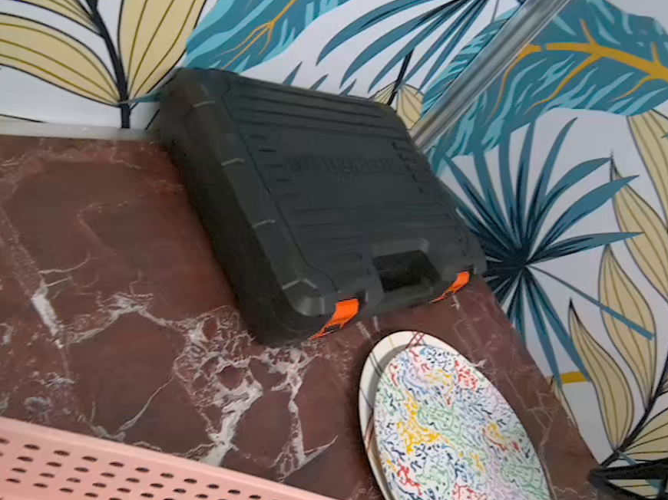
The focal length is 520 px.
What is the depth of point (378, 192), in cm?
60.7
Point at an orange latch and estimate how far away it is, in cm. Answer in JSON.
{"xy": [345, 310], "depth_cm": 48.7}
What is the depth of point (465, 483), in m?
0.54
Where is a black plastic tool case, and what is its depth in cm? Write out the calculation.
Position in the image: (325, 208)
Edge pixels: (267, 83), (376, 313)
Apparent size = sqrt((376 - 267)^2 + (313 - 83)^2) = 255 px
Real size: about 27.1 cm
Distance from the camera = focal length * real size / apparent size = 520 * 27.1 / 255 = 55.3 cm
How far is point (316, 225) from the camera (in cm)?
50.0
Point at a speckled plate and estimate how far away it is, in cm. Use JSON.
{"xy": [463, 479], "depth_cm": 54.3}
